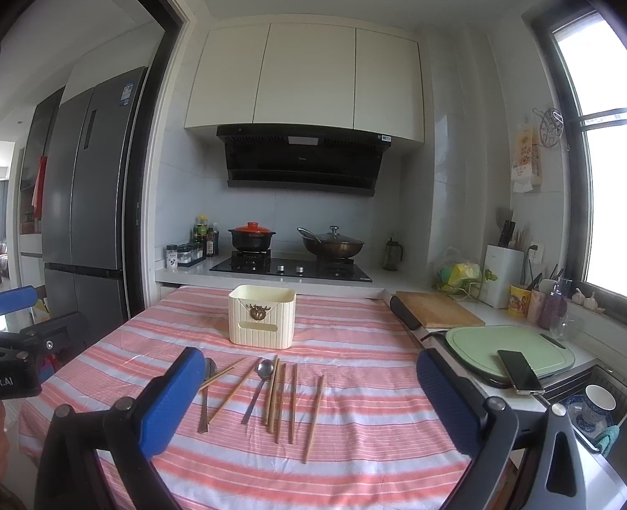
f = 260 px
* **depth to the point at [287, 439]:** 0.313 m.
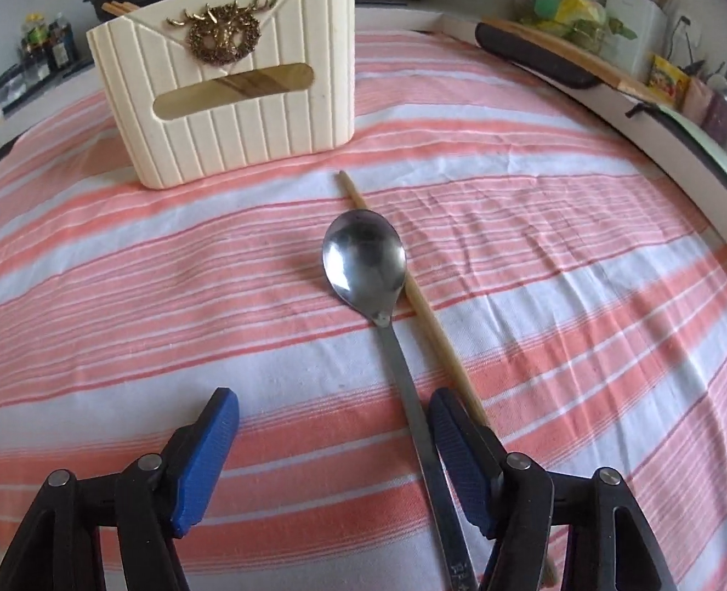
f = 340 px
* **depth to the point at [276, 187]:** 0.188 m.
